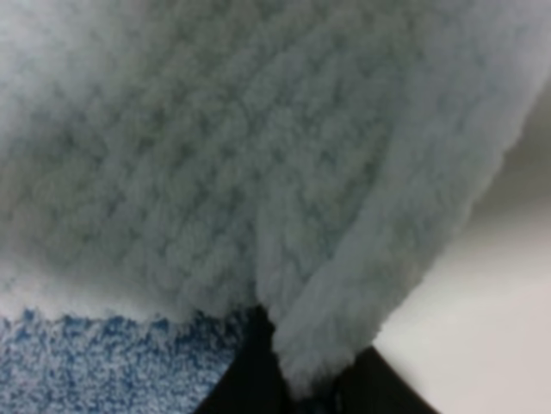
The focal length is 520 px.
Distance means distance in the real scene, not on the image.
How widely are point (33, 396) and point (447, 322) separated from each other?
0.300ft

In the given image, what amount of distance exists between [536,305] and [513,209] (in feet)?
0.073

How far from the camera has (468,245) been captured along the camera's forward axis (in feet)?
0.349

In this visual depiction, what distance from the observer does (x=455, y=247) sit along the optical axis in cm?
10.7

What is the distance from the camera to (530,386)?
4.62 inches

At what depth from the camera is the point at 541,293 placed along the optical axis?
0.108 m

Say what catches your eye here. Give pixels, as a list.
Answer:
- striped blue-and-white terry towel (215, 172)

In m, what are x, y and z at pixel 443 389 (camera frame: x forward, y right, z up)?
(0.119, 0.038, -0.041)

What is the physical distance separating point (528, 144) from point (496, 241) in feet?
0.066

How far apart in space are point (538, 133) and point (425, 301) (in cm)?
4.0

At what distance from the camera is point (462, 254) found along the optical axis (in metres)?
0.107

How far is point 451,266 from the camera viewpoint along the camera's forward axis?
0.355ft

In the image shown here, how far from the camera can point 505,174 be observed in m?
0.101

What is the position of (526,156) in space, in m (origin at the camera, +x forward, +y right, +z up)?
(0.099, 0.047, 0.009)

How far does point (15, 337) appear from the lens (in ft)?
0.365
